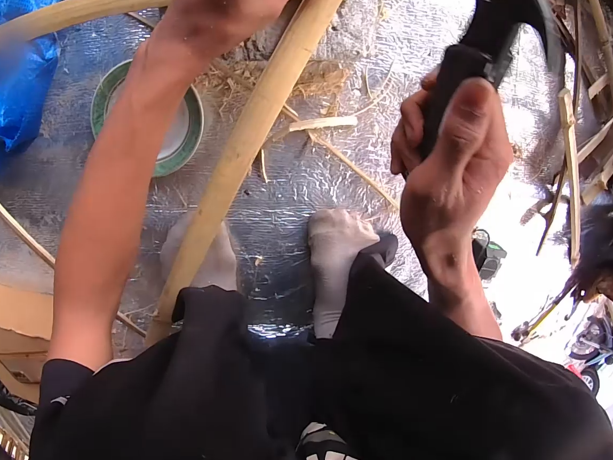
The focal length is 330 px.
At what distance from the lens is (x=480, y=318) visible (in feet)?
0.94

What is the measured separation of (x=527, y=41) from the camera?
34.1 cm

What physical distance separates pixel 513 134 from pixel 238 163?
41.0 cm

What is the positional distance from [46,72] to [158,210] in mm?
222

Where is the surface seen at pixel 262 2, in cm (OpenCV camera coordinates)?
(-2.6, -14.8, 17.6)

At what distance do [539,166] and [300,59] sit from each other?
47.1 cm

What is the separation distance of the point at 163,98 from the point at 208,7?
6.8 centimetres

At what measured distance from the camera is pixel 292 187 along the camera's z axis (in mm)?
395

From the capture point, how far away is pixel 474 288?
25.9 cm

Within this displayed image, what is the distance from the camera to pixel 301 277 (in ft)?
1.53

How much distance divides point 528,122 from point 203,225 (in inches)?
19.30

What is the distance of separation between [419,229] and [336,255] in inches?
9.02

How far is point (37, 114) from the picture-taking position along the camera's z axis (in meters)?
0.22

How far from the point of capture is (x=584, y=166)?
1.592ft

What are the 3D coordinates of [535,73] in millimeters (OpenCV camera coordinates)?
(361, -226, 369)

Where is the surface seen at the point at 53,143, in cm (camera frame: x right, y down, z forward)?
(-32.0, -10.3, 31.4)

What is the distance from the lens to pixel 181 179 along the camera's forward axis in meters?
0.37

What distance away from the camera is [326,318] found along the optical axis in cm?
44.2
